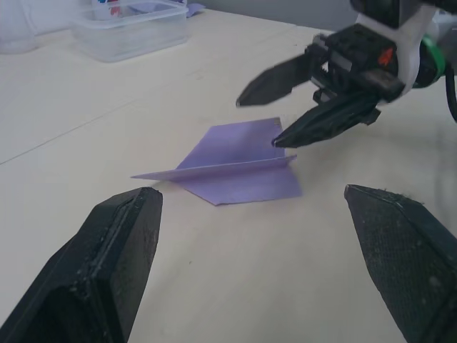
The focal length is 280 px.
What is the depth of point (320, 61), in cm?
21.6
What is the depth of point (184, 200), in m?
0.227
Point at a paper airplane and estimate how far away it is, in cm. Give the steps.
Position in the image: (239, 168)
Opposite edges: (132, 176), (296, 156)
Size in the image = sqrt((296 - 132)**2 + (176 - 156)**2) = 165 px
True size ~ 14.7 cm
Depth = focal length * true size / size in the image = 280 * 14.7 / 165 = 24.9 cm
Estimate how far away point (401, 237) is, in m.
0.070
